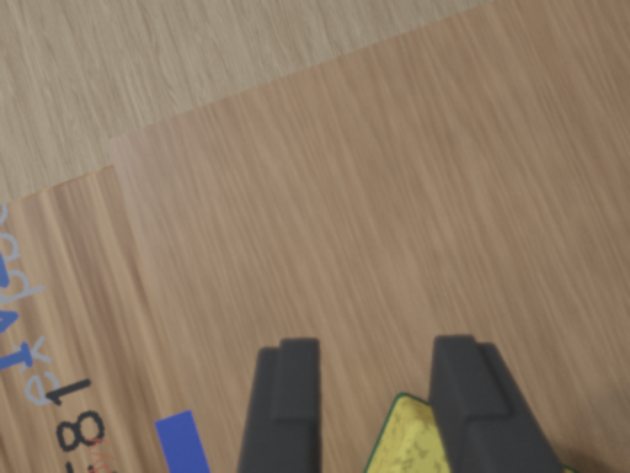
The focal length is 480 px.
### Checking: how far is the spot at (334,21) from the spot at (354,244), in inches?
41.9 inches.

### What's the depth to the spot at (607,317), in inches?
7.2 inches.

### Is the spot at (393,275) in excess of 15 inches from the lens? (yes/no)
No.

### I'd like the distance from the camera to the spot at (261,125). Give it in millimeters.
194 millimeters.

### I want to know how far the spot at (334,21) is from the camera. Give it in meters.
1.121 meters.

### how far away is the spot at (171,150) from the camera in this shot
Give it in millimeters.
195 millimeters.

